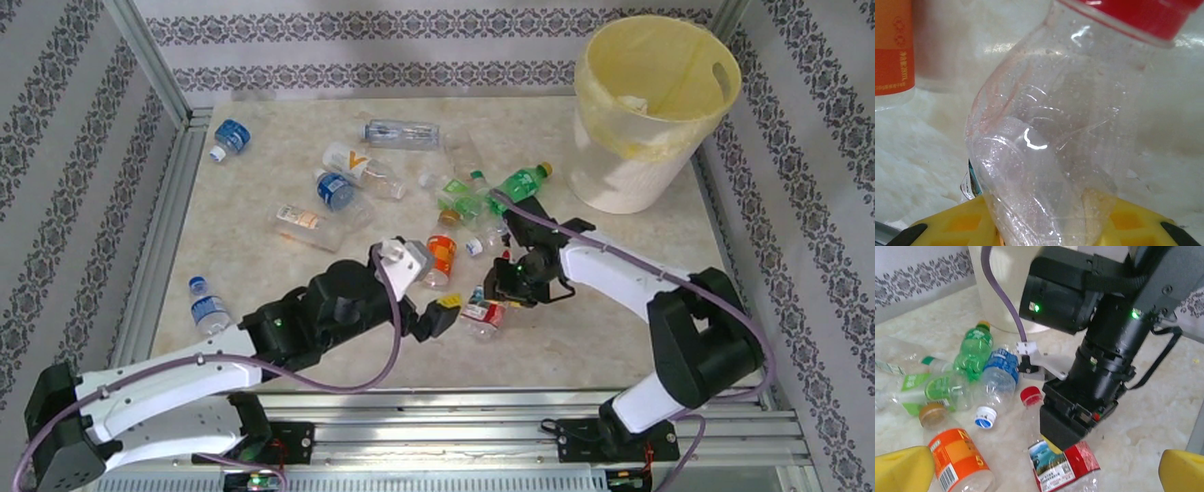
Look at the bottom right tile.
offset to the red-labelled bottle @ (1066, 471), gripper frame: 2.6 centimeters right, then 15.9 centimeters down, then 13.3 centimeters forward.
